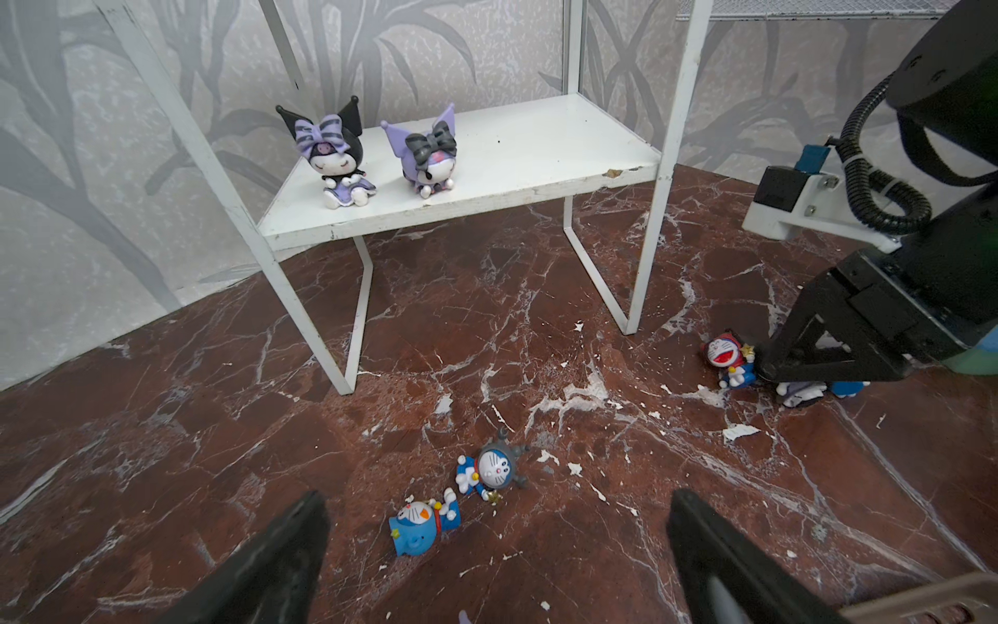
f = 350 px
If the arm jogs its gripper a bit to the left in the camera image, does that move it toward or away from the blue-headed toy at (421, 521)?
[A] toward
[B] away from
A

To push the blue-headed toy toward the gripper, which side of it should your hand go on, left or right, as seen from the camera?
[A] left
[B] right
A

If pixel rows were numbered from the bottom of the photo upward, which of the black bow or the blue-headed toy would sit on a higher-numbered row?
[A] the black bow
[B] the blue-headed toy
A

